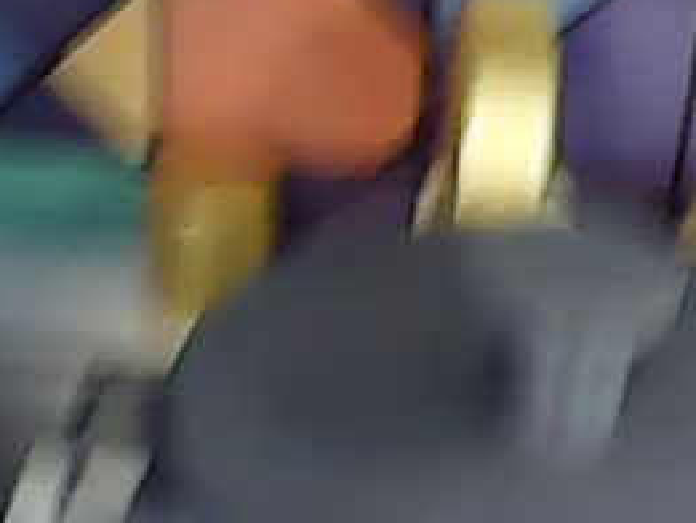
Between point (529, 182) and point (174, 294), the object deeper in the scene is point (174, 294).
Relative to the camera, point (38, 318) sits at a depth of 37 cm.
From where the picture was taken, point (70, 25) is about 37 cm away.
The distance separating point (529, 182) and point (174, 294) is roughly 9 cm.
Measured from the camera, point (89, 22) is 37 cm away.
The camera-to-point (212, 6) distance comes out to 36 cm.
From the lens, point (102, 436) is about 33 cm away.
